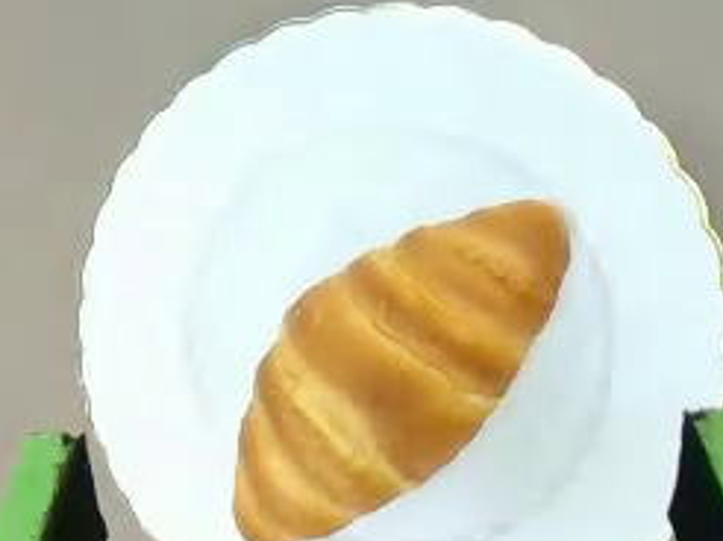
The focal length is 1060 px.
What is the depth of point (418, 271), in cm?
32.0
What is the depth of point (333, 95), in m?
0.35
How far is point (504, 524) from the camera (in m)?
0.34
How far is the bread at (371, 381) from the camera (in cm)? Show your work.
True span: about 12.3 cm
Edges: (239, 464), (568, 258)
Span in pixels = sqrt((568 - 239)^2 + (464 - 258)^2) = 388 px
Distance = focal length * true span / span in pixels = 1060 * 12.3 / 388 = 33.6 cm
